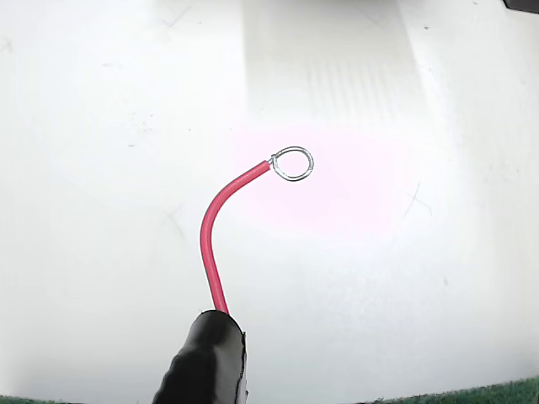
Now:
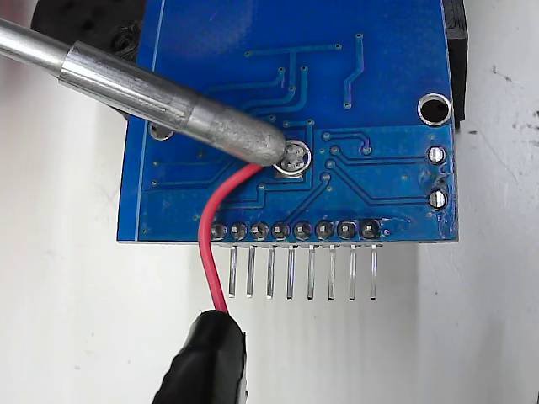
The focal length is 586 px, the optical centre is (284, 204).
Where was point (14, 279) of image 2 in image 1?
[63, 90]
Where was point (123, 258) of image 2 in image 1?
[181, 60]
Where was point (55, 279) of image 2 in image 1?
[110, 82]
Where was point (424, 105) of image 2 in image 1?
out of view
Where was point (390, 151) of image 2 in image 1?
out of view
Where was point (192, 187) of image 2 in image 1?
out of view
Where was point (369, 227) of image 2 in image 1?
out of view
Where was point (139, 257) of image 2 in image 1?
[196, 58]
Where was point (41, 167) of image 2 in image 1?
[98, 15]
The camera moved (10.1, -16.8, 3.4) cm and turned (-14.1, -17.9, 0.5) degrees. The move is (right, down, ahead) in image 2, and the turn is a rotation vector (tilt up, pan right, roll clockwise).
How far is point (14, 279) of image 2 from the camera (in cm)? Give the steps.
In image 1: (63, 90)
Lens distortion: too large to triangulate
Estimated depth ≈ 24.9 cm
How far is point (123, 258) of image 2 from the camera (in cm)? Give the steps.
In image 1: (181, 60)
Lens distortion: too large to triangulate
Estimated depth ≈ 23.3 cm
